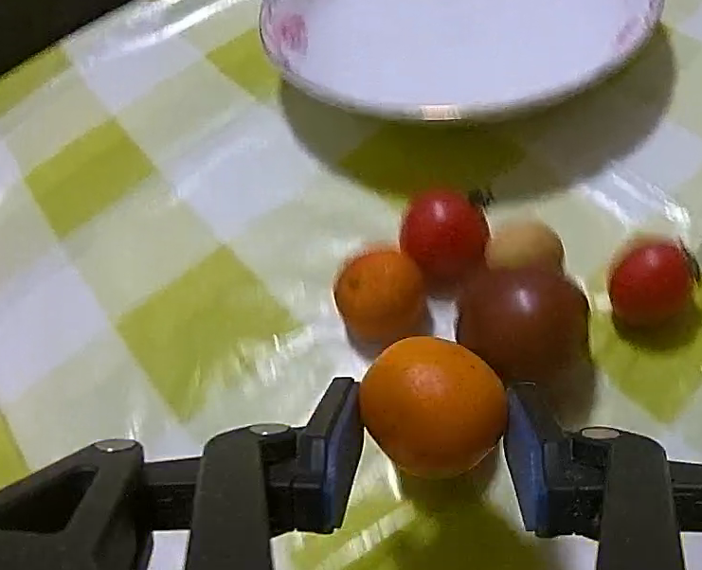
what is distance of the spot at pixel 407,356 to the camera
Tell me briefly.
The spot at pixel 407,356 is at a depth of 14.5 cm.

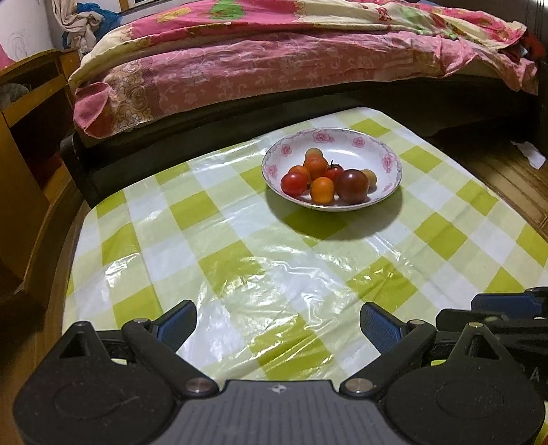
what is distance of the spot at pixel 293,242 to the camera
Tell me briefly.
The spot at pixel 293,242 is at a depth of 30.2 cm.

